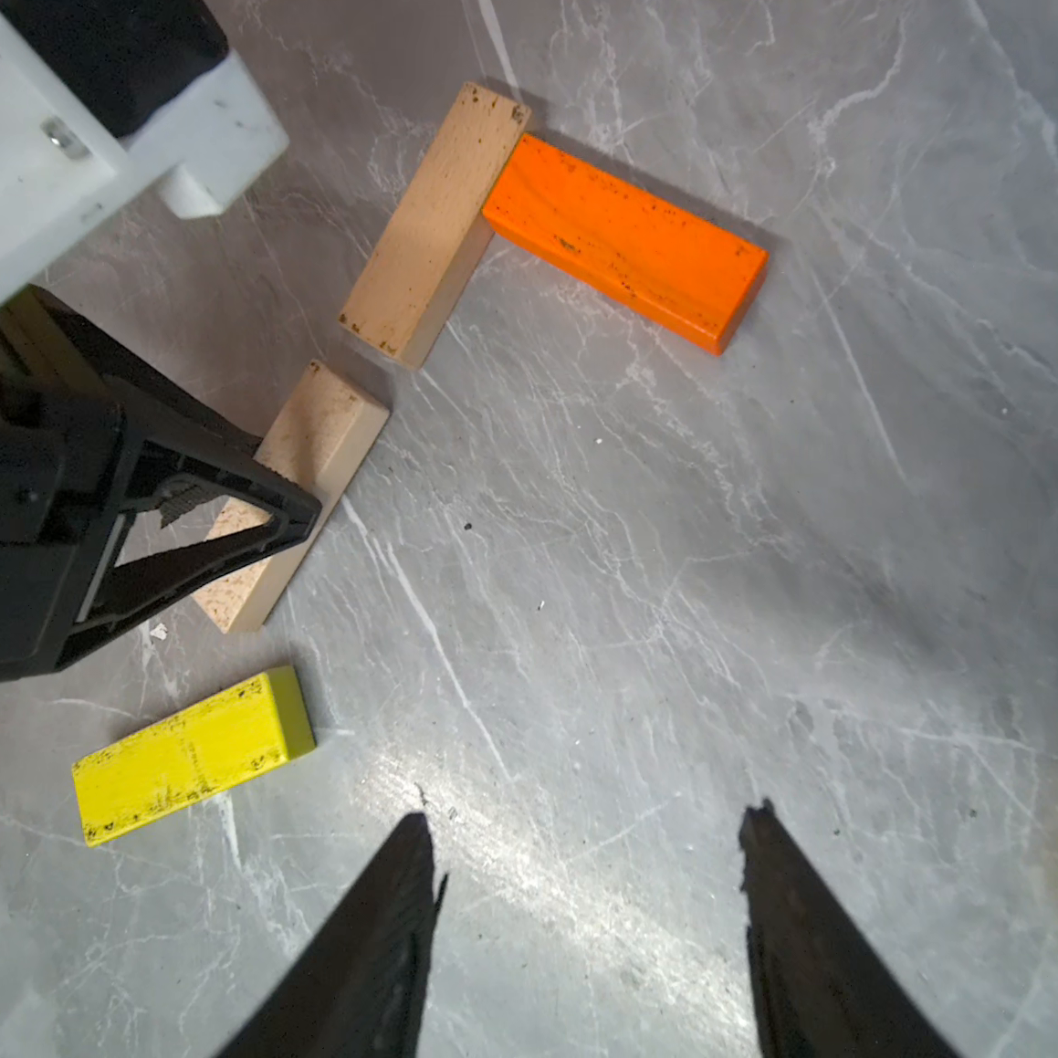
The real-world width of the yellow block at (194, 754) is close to 1.2 inches.
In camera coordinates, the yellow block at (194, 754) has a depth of 8.4 inches.
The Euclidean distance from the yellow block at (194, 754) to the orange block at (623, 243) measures 8.5 inches.
